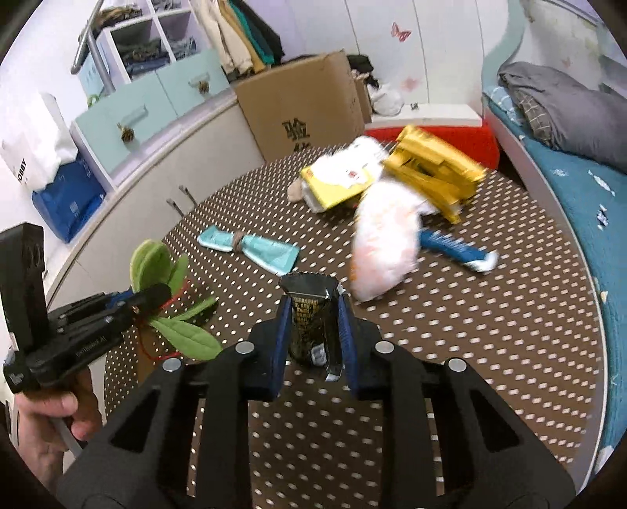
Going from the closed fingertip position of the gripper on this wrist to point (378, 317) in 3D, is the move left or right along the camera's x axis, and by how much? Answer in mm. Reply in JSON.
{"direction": "right", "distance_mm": 46}

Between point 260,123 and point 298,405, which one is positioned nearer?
point 298,405

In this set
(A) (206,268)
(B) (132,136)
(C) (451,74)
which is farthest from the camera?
(C) (451,74)

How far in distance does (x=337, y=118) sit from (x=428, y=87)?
0.834 metres

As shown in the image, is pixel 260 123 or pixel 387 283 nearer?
pixel 387 283

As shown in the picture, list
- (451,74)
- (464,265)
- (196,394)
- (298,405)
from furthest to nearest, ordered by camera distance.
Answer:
(451,74), (464,265), (298,405), (196,394)

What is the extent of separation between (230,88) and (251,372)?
1251mm

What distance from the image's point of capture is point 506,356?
0.112 meters

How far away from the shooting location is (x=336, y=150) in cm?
36.5

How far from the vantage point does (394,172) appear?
0.205m

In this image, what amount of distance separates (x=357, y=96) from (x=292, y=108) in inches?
14.27

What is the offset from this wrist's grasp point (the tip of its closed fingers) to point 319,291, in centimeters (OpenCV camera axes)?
(0.1, -1.2, -1.3)

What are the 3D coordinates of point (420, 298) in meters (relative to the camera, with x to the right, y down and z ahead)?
(0.080, 0.044, 0.168)

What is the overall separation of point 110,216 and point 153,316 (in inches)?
21.65

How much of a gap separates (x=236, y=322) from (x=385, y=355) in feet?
0.543

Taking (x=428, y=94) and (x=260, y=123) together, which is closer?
(x=260, y=123)

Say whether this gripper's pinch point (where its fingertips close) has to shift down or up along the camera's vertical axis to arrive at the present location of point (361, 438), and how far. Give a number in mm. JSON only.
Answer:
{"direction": "down", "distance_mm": 87}

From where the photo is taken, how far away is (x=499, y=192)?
21.0cm

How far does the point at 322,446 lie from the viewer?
11.3 centimetres

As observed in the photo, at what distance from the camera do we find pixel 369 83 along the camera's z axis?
1.128m

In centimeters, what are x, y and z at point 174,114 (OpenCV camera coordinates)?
(-54.0, -48.6, 71.7)

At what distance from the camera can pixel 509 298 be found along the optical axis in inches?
5.44

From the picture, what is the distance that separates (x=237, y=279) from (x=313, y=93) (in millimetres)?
822

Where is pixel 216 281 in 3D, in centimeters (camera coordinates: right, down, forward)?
(-10.6, 4.4, 24.4)

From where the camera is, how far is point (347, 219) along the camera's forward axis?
0.251m

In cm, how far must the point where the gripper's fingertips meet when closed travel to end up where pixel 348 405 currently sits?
7.4

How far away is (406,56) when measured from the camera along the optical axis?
105.6 centimetres
